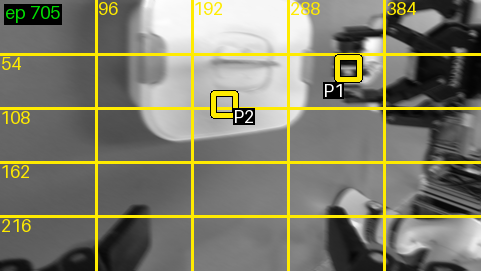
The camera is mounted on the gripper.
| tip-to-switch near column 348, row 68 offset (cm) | 11.2 to the right; 9.0 up; 19.4 forward |
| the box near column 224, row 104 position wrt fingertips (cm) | 4.4 to the left; 3.8 up; 33.9 forward |
